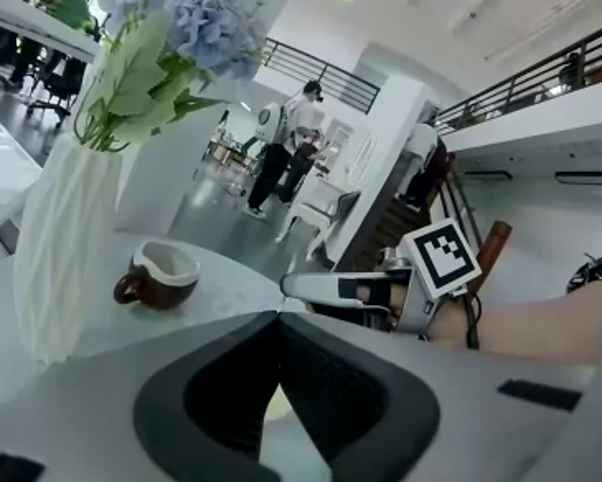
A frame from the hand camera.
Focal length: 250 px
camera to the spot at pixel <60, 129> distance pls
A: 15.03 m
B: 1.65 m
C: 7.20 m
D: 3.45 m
B: 1.65 m
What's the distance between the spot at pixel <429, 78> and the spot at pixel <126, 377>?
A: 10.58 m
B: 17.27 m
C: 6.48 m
C: 6.48 m
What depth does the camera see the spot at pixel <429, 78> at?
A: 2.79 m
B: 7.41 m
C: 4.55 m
C: 4.55 m
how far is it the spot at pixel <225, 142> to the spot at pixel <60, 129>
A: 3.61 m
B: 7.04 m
A: 3.61 m
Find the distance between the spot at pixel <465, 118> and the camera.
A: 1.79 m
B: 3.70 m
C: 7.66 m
B: 3.70 m
